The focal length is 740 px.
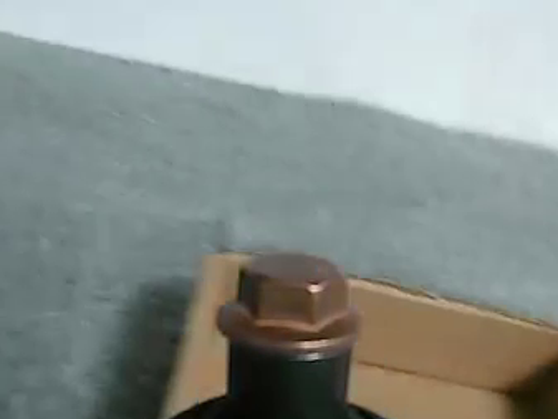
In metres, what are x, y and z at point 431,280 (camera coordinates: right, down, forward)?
(0.075, 0.035, 0.360)

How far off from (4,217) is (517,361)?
0.721 ft

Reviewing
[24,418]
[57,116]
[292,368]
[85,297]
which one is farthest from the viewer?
[57,116]

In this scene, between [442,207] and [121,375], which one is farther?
[442,207]

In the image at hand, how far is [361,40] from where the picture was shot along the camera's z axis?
1.457 ft

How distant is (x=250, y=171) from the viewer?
39.6 cm

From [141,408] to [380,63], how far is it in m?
0.271

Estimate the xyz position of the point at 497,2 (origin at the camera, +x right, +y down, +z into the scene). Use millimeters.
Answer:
(126, -118, 436)

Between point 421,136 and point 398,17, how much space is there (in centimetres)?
7.7

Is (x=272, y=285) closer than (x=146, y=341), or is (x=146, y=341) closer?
(x=272, y=285)

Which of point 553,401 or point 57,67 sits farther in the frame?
point 57,67

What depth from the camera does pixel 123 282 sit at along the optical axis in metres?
0.308

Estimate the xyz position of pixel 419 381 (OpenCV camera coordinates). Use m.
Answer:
(0.057, 0.070, 0.297)

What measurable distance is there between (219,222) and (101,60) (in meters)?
0.148

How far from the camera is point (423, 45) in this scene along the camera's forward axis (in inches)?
17.65

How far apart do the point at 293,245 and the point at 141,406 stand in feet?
0.394

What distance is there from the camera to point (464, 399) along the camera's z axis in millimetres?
297

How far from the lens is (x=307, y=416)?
0.354 ft

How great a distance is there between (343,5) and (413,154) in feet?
0.313

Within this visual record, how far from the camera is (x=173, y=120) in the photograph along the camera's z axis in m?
0.416

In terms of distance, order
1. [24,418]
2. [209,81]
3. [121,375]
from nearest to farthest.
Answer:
[24,418] → [121,375] → [209,81]

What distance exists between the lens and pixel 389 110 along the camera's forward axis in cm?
47.2

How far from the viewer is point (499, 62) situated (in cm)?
45.9
